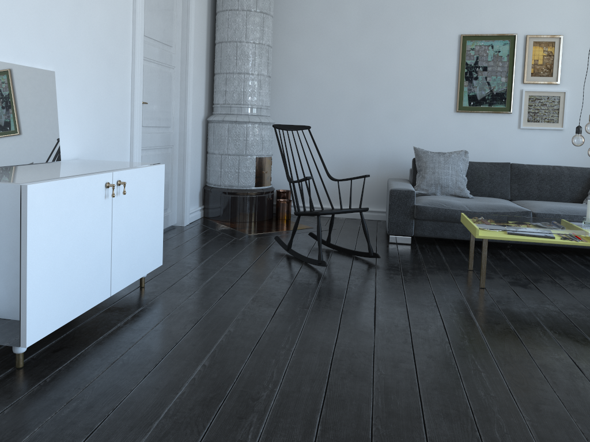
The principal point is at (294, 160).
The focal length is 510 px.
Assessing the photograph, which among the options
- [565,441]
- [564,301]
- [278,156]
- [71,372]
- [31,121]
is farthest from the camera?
[278,156]

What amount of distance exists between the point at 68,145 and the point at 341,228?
111 inches

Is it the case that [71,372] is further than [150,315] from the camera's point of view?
No

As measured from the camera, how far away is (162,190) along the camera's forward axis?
9.87ft

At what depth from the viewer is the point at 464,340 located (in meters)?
2.40

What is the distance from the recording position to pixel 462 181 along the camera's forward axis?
4751mm

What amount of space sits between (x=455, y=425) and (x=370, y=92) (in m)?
4.17

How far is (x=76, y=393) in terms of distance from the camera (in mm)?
1810

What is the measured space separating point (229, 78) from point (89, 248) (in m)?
3.13

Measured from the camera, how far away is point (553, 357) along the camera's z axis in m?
2.26

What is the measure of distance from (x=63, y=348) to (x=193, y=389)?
68 cm

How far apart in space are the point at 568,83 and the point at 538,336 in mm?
3561

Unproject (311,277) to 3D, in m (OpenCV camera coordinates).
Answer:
(0.11, 0.77, 3.33)

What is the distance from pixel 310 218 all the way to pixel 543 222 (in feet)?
19.2

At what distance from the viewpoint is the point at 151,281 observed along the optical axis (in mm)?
3125

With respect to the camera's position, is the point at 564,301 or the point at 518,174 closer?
the point at 564,301

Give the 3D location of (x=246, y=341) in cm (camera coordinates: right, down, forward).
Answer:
(-22, 82, 230)

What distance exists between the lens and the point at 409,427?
1.68 metres

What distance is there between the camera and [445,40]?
5.37 metres

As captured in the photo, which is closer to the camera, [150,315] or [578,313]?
[150,315]

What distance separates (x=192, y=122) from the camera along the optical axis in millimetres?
4967

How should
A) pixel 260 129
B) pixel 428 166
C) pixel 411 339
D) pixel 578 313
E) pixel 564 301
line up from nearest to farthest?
1. pixel 411 339
2. pixel 578 313
3. pixel 564 301
4. pixel 428 166
5. pixel 260 129

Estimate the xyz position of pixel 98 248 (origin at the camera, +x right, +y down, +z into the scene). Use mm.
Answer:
(-908, 406, 2347)
